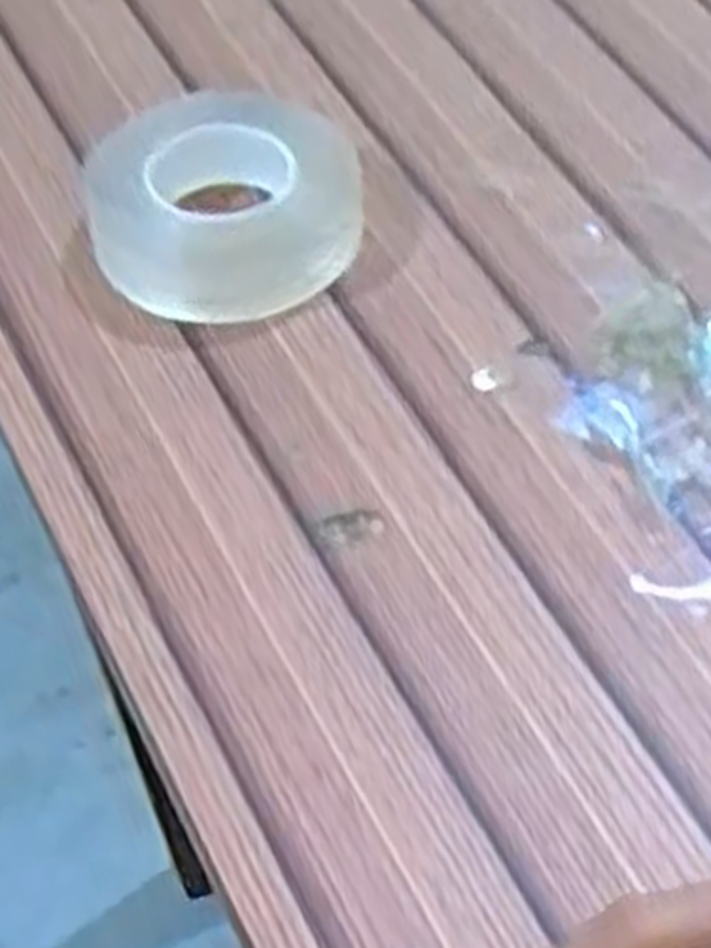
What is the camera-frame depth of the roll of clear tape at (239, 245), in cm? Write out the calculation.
Edges: (82, 208), (363, 208)
True size across the line of sight ≈ 8.1 cm
Size in pixels = 363 − 82 = 281 px
Focal length ≈ 1510 px
Distance from the camera = focal length × true size / size in pixels = 1510 × 8.1 / 281 = 43.5 cm
